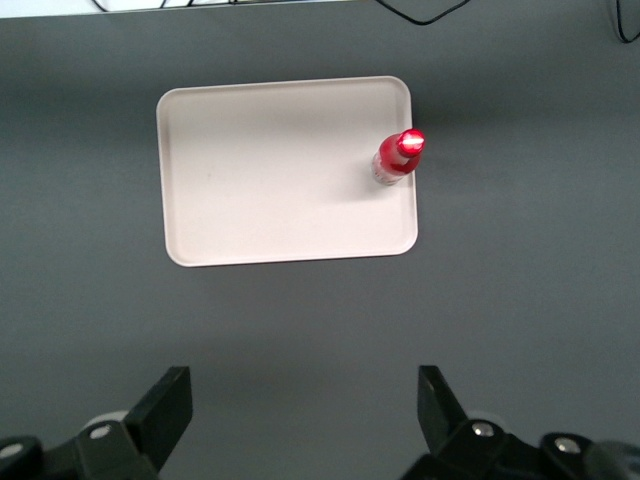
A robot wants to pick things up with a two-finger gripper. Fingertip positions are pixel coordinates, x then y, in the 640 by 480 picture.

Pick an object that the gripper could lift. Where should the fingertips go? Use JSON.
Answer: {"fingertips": [[373, 155], [435, 151]]}

